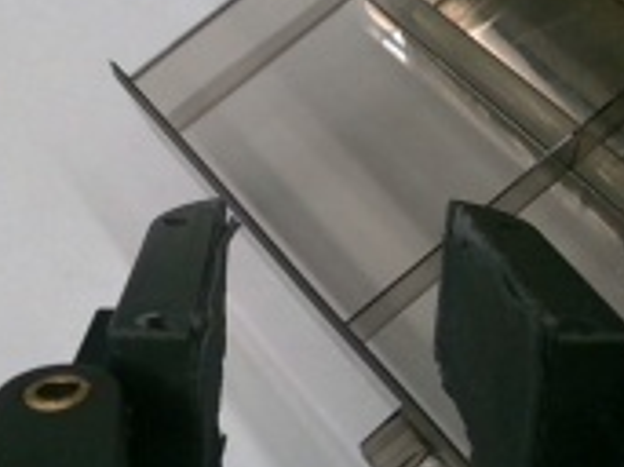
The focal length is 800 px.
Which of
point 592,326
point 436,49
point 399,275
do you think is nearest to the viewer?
point 592,326

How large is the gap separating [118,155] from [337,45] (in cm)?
7.5

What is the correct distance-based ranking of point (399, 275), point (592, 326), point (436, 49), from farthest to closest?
point (436, 49), point (399, 275), point (592, 326)

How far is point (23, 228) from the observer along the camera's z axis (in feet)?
0.74

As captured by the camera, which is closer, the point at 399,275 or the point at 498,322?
the point at 498,322

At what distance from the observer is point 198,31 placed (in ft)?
0.83

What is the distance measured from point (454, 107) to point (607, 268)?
61 millimetres

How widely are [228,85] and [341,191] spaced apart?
0.170 feet

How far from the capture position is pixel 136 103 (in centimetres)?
24.2

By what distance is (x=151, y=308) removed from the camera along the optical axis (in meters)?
0.08

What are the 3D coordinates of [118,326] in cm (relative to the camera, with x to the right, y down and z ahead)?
(-1.8, 0.9, 7.2)

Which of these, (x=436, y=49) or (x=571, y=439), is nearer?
(x=571, y=439)

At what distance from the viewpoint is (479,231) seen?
0.304 feet

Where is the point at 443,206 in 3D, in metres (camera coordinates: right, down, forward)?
(0.035, -0.008, 0.218)

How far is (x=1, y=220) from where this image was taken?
0.23 metres

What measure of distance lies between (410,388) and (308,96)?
0.09m

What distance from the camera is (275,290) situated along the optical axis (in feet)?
0.69

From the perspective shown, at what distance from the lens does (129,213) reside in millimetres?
226

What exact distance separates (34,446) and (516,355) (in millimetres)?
46

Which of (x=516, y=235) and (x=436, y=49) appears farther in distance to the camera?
(x=436, y=49)

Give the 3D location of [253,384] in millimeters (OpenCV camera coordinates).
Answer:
(-15, 38, 201)

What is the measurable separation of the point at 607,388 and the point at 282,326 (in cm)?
13.7

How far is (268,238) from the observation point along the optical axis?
0.21m
